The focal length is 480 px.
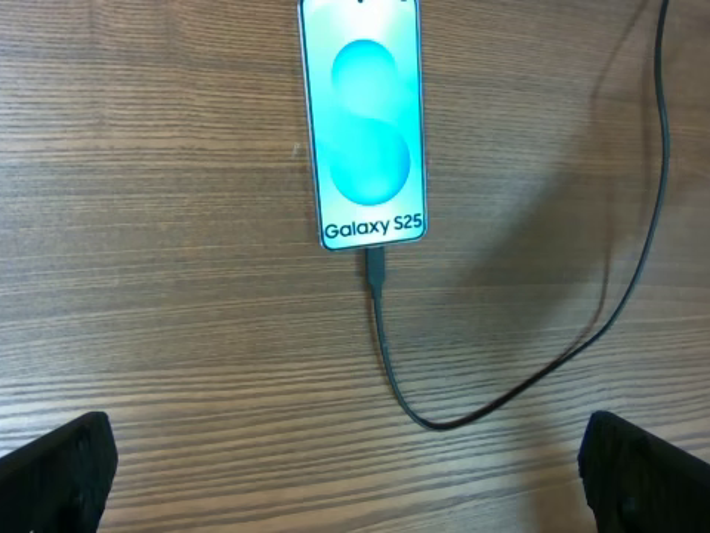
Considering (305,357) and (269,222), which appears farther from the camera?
(305,357)

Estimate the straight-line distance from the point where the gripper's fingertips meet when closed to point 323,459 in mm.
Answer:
263

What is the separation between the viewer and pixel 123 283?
27.1 cm

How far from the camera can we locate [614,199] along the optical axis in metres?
0.363

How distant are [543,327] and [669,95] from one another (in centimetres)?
19.7

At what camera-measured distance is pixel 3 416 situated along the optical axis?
0.267m

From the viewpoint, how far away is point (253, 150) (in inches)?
10.87

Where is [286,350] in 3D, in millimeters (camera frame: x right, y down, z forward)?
(-45, 54, 310)

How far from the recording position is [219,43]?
0.850 ft

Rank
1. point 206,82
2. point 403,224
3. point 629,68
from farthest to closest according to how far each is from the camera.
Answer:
point 629,68 → point 403,224 → point 206,82

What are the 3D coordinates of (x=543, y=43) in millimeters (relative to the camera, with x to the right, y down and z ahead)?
(125, -147, 317)

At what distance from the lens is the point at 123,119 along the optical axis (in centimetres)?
25.3

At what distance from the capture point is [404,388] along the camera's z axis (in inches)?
13.56

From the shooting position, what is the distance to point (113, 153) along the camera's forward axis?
0.836 ft

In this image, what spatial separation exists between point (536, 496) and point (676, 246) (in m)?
0.241

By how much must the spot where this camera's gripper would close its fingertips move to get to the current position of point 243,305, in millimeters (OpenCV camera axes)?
(-67, -10, 199)

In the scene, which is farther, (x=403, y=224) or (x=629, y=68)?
(x=629, y=68)

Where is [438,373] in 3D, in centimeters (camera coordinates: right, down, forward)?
(6.1, 7.8, 35.0)

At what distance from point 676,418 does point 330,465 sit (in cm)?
33.3

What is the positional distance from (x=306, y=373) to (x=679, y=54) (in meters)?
0.355

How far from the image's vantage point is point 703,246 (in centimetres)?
40.2

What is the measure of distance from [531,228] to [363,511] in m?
0.243

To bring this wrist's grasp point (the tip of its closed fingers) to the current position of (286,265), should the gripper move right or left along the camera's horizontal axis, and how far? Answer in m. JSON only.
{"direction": "left", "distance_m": 0.041}

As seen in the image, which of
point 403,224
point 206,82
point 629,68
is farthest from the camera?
point 629,68

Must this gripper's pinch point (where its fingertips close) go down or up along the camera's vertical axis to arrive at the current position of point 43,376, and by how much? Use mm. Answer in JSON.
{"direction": "down", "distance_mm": 29}

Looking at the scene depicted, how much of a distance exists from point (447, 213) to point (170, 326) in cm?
19.0
